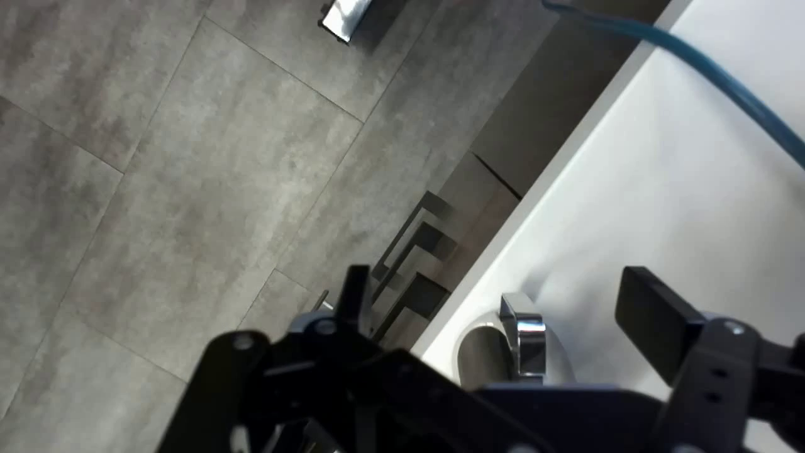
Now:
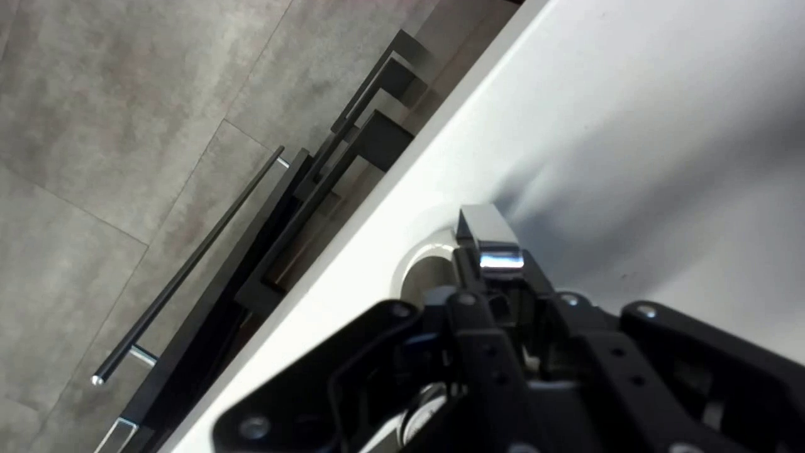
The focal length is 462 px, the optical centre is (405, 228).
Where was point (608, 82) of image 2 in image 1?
[576, 259]
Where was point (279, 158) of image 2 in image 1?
[324, 302]
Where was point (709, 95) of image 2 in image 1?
[647, 263]
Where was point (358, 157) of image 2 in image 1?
[405, 308]
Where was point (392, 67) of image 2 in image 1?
[424, 227]
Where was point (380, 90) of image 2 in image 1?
[415, 247]
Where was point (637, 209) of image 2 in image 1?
[617, 343]
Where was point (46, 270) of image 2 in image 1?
[101, 419]
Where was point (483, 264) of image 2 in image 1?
moved
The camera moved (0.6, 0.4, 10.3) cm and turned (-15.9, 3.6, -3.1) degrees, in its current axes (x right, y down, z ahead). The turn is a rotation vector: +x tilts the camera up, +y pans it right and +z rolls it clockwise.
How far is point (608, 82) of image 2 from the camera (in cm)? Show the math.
In image 1: (576, 259)
Lens distortion: small
Without the rotation = (576, 259) rotated by (15.9, -3.6, 3.1) degrees = (548, 139)
Parallax in x = 548 - 608 = -60 px
Pixels from centre = 548 - 405 = 143 px
Depth = (focal length × move right - pixels from centre × move ahead) / parallax = (462 × 0.6 - 143 × 10.3) / (-60) = (277.2 - 1472.9) / (-60) = -1195.7 / (-60) = 19.9 cm
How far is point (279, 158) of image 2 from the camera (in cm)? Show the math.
In image 1: (324, 302)
Lens distortion: small
Without the rotation = (324, 302) rotated by (15.9, -3.6, 3.1) degrees = (294, 168)
Parallax in x = 294 - 279 = 15 px
Pixels from centre = 294 - 405 = -111 px
Depth = (focal length × move right - pixels from centre × move ahead) / parallax = (462 × 0.6 - (-111) × 10.3) / 15 = (277.2 - (-1143.3)) / 15 = 1420.5 / 15 = 94.7 cm
